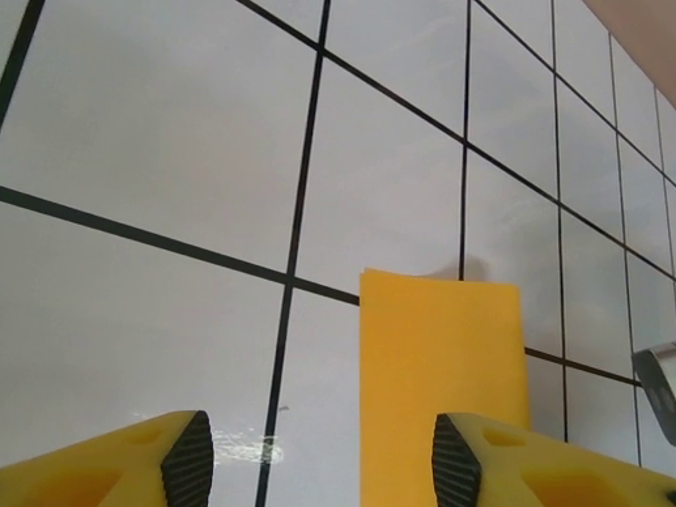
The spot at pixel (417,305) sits 228 millimeters from the camera.
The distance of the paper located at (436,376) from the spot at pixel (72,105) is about 175 millimeters.
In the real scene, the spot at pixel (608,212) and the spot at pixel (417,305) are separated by 235 millimeters, point to point.
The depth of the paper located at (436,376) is 229 millimeters.
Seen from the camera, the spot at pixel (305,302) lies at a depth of 188 millimeters.
